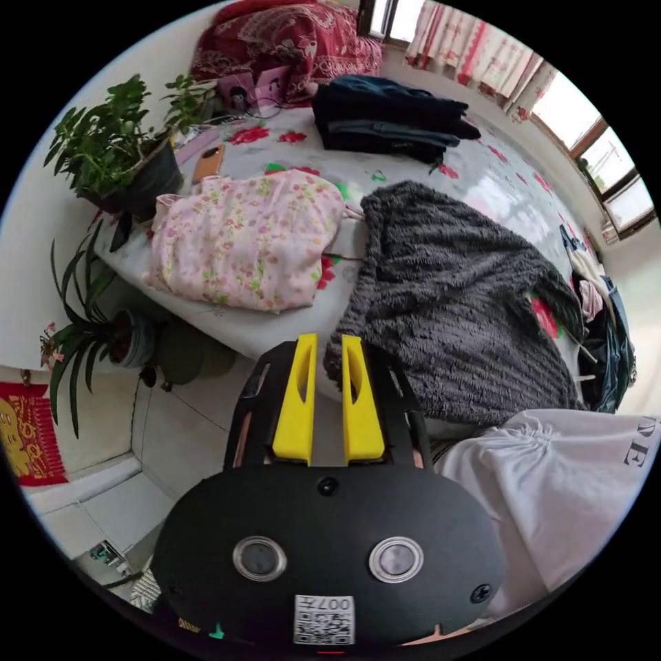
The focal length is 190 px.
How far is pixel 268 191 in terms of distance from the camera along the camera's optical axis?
0.30 m

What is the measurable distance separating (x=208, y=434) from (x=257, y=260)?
4.508ft

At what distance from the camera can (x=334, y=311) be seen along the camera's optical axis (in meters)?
0.35

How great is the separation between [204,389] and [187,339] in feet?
1.84

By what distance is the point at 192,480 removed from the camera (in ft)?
3.28

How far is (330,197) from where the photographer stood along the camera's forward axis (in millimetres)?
326

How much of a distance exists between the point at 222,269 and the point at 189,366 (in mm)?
722

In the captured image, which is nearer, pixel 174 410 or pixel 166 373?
pixel 166 373

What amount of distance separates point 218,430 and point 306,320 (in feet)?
4.15

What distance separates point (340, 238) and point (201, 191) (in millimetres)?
352

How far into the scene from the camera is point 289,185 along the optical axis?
1.002ft

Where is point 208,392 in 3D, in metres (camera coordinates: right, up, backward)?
(-0.864, -0.388, -1.132)

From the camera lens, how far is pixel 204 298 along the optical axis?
0.30 m

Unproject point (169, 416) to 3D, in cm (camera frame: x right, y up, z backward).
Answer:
(-124.0, -60.6, -105.8)

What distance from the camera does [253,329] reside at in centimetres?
33.6

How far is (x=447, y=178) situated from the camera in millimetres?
448

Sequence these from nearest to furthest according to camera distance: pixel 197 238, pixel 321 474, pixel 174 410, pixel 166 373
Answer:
pixel 321 474
pixel 197 238
pixel 166 373
pixel 174 410

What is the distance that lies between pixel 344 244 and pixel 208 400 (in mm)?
1318

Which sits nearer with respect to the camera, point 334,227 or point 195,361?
point 334,227

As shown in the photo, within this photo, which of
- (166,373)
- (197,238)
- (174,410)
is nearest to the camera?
(197,238)

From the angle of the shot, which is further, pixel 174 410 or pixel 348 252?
pixel 174 410

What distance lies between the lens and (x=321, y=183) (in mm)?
324

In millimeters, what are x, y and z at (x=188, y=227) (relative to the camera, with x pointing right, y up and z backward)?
(-283, 208, -277)
